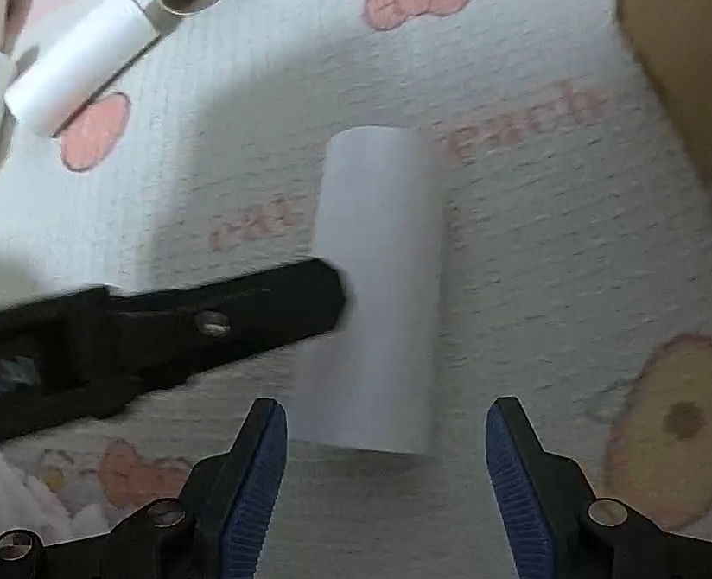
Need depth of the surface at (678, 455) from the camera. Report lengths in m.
about 0.145m
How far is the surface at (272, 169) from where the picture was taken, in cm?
about 22.8cm
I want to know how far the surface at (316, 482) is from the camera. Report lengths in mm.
about 184mm
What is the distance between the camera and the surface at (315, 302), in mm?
about 136mm
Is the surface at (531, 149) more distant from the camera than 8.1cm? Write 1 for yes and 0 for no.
1
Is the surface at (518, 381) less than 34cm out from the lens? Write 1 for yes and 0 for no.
1
